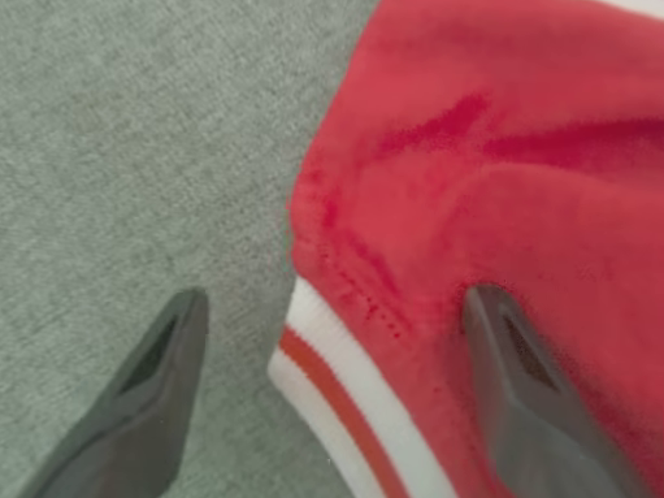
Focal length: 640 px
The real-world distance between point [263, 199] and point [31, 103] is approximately 0.06 metres.
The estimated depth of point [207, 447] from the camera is 0.11 metres.
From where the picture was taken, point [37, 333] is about 0.12 metres away.
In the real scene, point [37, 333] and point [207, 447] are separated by 0.04 metres, point to point.
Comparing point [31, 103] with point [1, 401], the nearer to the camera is point [1, 401].
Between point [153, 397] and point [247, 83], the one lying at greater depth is point [247, 83].
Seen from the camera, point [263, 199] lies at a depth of 0.12 metres.
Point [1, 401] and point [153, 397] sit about 0.05 metres from each other.
